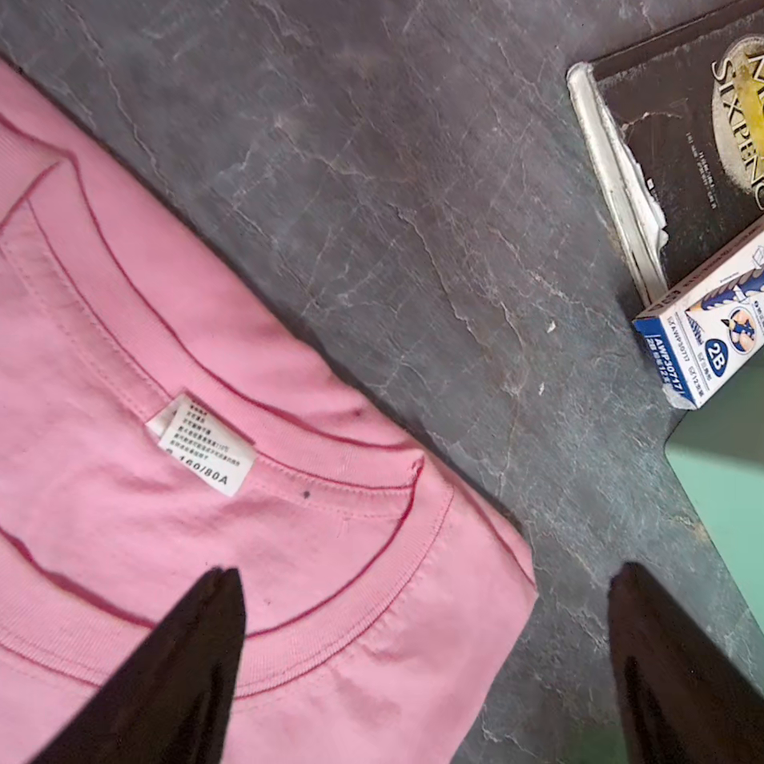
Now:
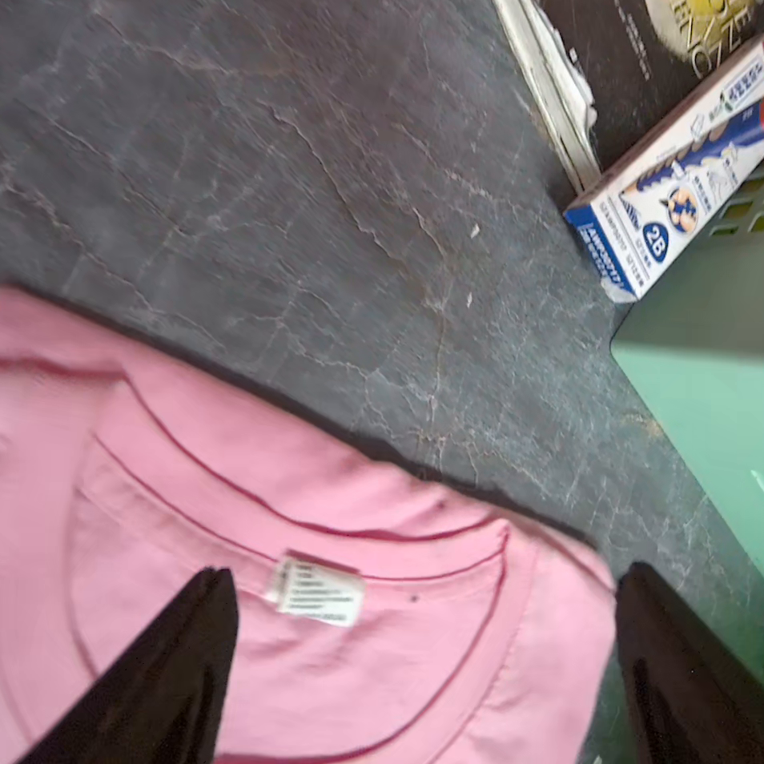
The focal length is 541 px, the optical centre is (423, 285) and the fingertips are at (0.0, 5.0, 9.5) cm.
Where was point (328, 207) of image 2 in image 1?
[432, 295]
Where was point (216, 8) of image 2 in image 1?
[365, 126]
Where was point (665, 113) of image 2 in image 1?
[729, 239]
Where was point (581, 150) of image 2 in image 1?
[650, 265]
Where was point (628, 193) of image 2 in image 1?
[693, 310]
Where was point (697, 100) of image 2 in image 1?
[759, 232]
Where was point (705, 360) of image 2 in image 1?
[757, 473]
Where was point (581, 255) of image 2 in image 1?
[644, 359]
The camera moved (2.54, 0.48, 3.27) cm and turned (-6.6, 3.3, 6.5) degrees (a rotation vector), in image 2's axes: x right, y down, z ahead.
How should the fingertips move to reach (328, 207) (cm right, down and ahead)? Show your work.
Same point in image 1: (432, 295)
Lens distortion: small
Corrected for the turn = (432, 295) rotated by (6.6, -3.3, -6.5) degrees = (398, 233)
Disparity in x = 398 - 328 = 70 px
Pixels from centre = 398 - 423 = -25 px
Depth = (focal length * move right - pixels from centre * move ahead) / disparity = (541 * 2.54 - (-25) * 3.27) / 70 = (1374.14 - (-81.75)) / 70 = 1455.89 / 70 = 20.8 cm
Right of the camera ≈ -3.6 cm
Down from the camera ≈ -2.8 cm
Offset = (right, down, depth) - fingertips = (-3.6, -2.8, 20.8) - (0.0, 5.0, 9.5) = (-3.6, -7.8, 11.3) cm
Between the fingers? no
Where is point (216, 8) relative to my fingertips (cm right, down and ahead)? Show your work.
Same point in image 1: (365, 126)
Lens distortion: small
Corrected for the turn = (365, 126) rotated by (6.6, -3.3, -6.5) degrees = (308, 64)
Disparity in x = 308 - 216 = 92 px
Pixels from centre = 308 - 423 = -115 px
Depth = (focal length * move right - pixels from centre * move ahead) / disparity = (541 * 2.54 - (-115) * 3.27) / 92 = (1374.14 - (-376.05)) / 92 = 1750.19 / 92 = 19.0 cm
Right of the camera ≈ -7.3 cm
Down from the camera ≈ -9.1 cm
Offset = (right, down, depth) - fingertips = (-7.3, -9.1, 19.0) - (0.0, 5.0, 9.5) = (-7.3, -14.1, 9.5) cm
Between the fingers? no
